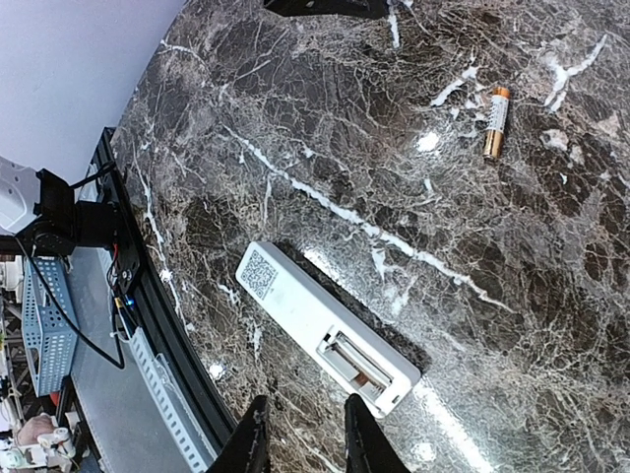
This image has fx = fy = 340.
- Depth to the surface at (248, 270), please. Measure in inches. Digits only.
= 9.6
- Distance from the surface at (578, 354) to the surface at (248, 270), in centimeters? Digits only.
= 22.2
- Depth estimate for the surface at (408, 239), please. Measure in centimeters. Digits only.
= 19.8
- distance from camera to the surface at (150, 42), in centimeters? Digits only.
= 42.9
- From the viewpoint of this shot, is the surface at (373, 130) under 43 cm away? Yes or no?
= Yes
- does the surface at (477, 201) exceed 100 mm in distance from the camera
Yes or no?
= Yes
